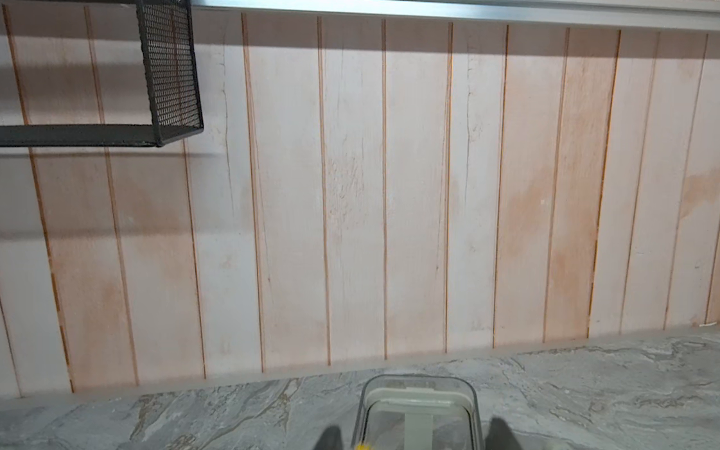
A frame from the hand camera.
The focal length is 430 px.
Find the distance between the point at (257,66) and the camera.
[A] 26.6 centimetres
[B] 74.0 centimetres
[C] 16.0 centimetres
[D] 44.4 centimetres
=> D
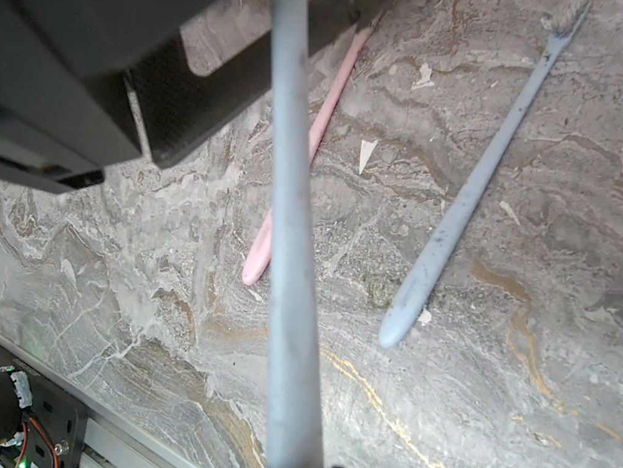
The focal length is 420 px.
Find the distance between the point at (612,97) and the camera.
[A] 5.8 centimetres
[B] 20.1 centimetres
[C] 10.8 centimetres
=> B
